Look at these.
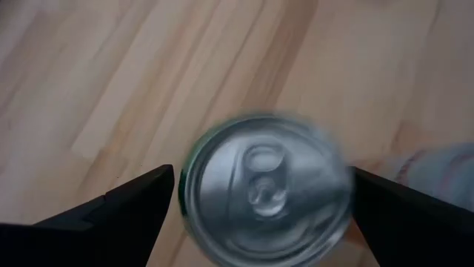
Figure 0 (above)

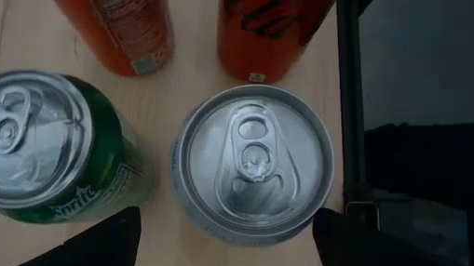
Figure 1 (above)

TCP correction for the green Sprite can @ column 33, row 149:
Left: 6.9 centimetres, then up: 2.7 centimetres.
